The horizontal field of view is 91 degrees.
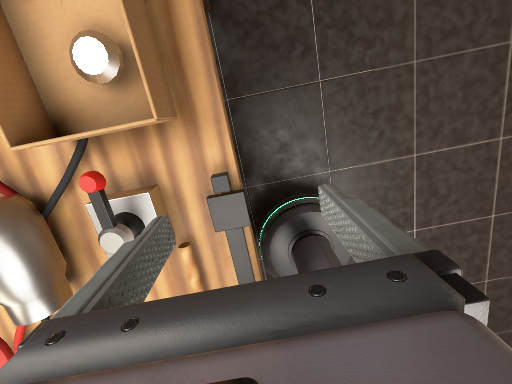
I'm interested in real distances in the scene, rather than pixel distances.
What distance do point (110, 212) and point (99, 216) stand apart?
0.050 feet

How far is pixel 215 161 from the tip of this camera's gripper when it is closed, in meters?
0.282

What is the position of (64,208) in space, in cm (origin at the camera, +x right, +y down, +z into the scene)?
(-35.8, 3.1, 46.7)

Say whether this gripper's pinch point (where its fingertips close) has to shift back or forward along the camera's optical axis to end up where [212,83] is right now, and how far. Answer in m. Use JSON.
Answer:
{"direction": "forward", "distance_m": 0.226}

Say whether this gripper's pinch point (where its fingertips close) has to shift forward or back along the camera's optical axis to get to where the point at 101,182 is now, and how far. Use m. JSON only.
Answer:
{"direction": "forward", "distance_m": 0.171}

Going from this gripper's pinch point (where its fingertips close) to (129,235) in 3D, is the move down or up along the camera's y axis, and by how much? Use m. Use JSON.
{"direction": "down", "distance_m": 0.050}

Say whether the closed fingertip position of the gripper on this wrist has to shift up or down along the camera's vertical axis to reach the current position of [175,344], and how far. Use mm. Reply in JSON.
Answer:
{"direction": "down", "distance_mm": 18}

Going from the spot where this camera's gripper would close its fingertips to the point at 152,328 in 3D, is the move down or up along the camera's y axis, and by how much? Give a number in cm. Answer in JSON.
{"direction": "down", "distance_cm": 1.8}

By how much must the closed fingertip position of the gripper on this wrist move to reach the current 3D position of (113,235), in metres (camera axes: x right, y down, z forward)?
(-0.205, 0.048, 0.189)

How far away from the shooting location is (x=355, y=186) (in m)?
1.263

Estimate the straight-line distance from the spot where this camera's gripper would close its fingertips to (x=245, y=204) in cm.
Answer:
27.2

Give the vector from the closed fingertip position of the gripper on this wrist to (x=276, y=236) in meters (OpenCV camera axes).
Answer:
(0.093, 0.167, 0.848)

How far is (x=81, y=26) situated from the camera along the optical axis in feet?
1.208

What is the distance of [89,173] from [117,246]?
0.377ft

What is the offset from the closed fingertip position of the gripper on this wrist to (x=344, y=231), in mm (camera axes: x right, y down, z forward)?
(56, 4, -48)

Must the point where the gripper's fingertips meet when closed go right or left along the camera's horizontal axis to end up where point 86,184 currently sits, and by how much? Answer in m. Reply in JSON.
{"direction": "left", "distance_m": 0.229}

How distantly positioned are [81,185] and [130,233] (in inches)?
3.82

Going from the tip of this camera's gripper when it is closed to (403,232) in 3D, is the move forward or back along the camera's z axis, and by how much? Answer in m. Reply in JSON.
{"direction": "back", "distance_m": 0.083}

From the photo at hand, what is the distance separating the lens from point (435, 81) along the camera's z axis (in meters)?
1.125

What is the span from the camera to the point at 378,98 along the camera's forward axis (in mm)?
1139
